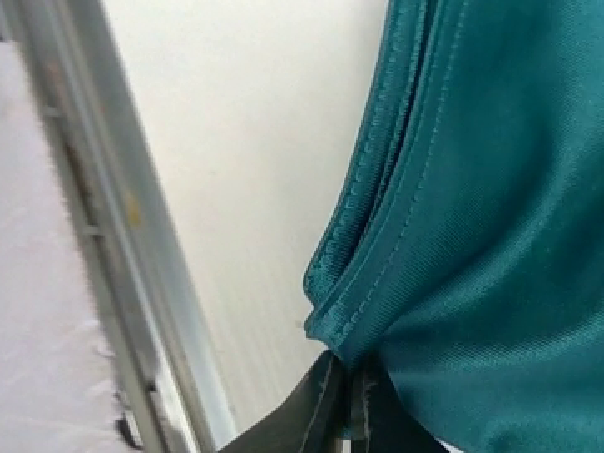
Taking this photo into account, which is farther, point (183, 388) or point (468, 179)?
point (183, 388)

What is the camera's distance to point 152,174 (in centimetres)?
24.1

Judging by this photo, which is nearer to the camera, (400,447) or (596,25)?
(400,447)

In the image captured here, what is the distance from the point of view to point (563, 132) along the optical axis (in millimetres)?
154

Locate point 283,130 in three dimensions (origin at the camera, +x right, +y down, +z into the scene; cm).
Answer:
(-0.5, -3.0, 21.3)

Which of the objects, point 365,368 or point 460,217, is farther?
point 460,217

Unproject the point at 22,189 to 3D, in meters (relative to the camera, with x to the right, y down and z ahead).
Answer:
(-0.108, -0.014, 0.270)

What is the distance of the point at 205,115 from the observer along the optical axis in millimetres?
228

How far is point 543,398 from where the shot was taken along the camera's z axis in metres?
0.152

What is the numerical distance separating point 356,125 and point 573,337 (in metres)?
0.091

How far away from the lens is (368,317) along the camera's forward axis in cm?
13.7

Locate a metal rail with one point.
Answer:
(95, 170)

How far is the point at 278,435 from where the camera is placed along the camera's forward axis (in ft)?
0.301

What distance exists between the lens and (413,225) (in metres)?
0.144

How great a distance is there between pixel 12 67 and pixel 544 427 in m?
0.235

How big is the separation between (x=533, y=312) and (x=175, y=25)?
0.155m

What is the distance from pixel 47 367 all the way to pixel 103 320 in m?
0.036

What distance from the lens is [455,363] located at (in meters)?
0.152
